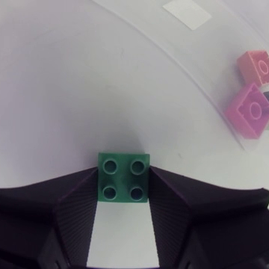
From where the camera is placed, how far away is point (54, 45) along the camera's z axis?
0.12 meters

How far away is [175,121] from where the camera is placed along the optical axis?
0.12m

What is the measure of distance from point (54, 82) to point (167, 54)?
94 millimetres

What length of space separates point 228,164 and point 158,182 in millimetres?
76

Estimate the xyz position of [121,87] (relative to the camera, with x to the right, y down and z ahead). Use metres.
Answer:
(-0.009, -0.034, 0.122)

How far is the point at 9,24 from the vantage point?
11.9 cm

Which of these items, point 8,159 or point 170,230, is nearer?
point 170,230

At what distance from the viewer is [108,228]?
11.5 cm

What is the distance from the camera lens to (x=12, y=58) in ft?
0.38

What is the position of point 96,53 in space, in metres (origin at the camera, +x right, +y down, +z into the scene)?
(-0.030, -0.065, 0.122)

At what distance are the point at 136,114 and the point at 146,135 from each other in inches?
0.68

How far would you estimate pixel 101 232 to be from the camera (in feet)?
0.38

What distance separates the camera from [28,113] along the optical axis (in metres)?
0.12

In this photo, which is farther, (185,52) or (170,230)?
(185,52)

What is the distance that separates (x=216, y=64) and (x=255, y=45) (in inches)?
2.89

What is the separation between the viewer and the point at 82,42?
0.12 m
